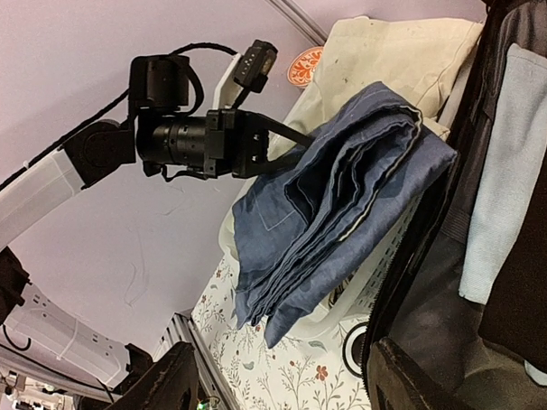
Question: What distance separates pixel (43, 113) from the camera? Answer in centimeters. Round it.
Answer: Maybe 44 cm.

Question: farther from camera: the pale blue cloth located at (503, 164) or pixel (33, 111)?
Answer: Pixel (33, 111) is the more distant one.

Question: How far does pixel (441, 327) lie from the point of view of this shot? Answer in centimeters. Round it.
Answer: Approximately 19 cm.

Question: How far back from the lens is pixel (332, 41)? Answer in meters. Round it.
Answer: It's about 0.38 m away.

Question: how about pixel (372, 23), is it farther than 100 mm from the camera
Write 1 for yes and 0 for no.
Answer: 1

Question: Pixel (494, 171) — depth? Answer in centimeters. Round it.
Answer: Around 20 cm.

